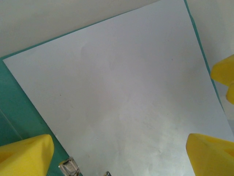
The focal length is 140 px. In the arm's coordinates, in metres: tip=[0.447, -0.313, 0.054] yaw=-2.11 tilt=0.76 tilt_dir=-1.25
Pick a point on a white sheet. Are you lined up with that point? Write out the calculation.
White sheet: pixel (120, 88)
Where the gripper would land if lowered straight down: (101, 134)
Offset right in the picture: about 0.018 m
Offset up in the picture: about 0.038 m
Picture right, in the arm's axes = (cos(yaw), sin(yaw)) = (cos(-2.11), sin(-2.11)) = (-0.513, -0.858)
Picture up, in the arm's axes = (-sin(yaw), cos(yaw)) = (0.858, -0.513)
Move = offset right * picture right + offset up * picture up = 0.018 * (-0.513, -0.858) + 0.038 * (0.858, -0.513) = (0.023, -0.035) m
Goal = tip + move = (0.447, -0.313) + (0.023, -0.035) = (0.470, -0.348) m
Distance to move = sqrt(0.023^2 + (-0.035)^2) = 0.042 m
Lined up (within 0.02 m)? 0.042 >= 0.02, so no
